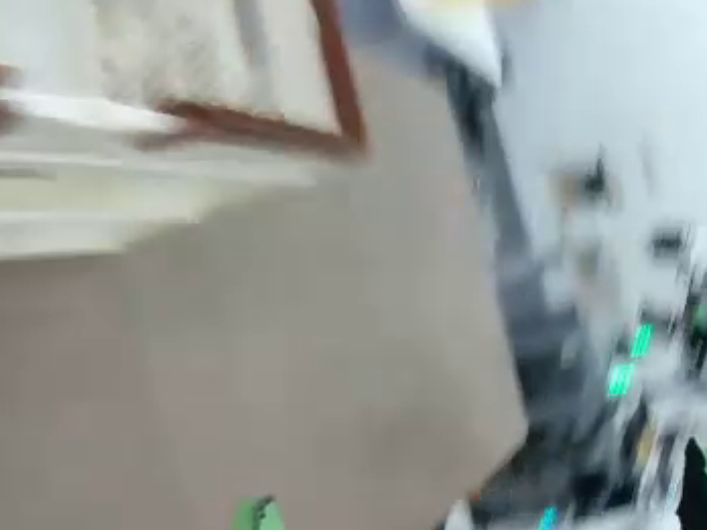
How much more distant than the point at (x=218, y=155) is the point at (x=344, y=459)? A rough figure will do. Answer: 1 ft
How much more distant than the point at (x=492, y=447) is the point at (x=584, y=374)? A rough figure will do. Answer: 6 ft
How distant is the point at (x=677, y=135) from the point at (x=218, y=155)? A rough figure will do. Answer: 14 ft
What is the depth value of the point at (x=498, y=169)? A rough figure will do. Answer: 15 ft
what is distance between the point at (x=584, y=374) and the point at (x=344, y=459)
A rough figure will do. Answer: 8 ft
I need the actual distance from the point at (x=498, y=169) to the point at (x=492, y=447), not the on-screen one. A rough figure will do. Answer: 13 ft
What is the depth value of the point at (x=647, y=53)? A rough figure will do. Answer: 13 ft
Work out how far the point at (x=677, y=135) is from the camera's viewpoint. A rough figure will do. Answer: 13 ft
